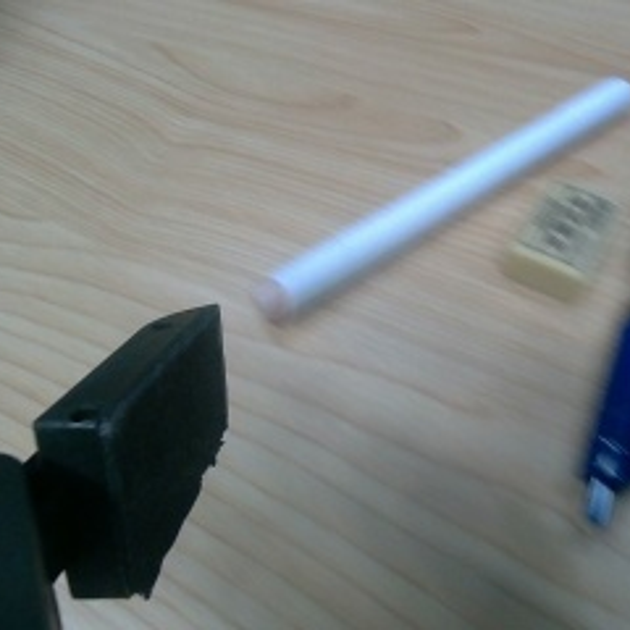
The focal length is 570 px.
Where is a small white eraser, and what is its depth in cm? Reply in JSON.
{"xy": [552, 255], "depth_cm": 15.3}
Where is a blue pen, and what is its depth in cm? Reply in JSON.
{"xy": [626, 431], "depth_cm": 12.8}
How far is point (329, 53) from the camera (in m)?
0.230
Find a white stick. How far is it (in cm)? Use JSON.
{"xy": [379, 237], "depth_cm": 16.2}
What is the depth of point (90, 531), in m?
0.065
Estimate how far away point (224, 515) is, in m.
0.131
